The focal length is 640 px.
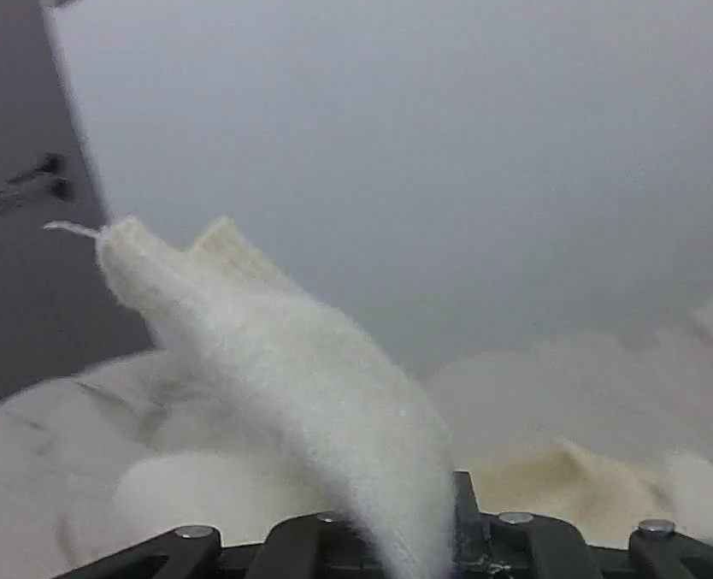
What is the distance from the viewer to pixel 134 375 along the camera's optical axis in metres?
0.916

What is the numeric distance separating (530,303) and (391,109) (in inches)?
17.21

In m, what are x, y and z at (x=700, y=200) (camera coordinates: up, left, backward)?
(0.161, -0.571, -0.964)

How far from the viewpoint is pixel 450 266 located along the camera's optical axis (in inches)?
47.08

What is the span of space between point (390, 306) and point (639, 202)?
0.526 meters

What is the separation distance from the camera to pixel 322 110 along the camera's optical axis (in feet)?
3.788

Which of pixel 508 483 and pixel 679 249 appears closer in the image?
pixel 508 483

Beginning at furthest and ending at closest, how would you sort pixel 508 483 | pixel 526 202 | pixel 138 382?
pixel 526 202 > pixel 138 382 > pixel 508 483

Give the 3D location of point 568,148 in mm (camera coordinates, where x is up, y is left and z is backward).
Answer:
(241, -348, -1018)

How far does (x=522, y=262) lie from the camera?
113.6 centimetres

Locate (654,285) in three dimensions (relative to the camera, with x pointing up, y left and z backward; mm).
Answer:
(15, -525, -1055)

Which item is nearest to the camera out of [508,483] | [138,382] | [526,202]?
[508,483]

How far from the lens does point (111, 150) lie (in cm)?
137.2

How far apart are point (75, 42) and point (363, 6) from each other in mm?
690

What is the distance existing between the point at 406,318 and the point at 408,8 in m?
0.597

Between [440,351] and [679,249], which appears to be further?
[440,351]

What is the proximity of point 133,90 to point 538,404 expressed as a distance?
42.54 inches

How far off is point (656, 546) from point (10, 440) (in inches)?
41.24

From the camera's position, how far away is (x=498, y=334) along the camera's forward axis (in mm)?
1217

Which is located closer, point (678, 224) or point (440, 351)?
point (678, 224)

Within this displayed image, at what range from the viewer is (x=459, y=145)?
1.088m

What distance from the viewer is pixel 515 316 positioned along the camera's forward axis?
1.187 metres

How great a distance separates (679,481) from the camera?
466 millimetres
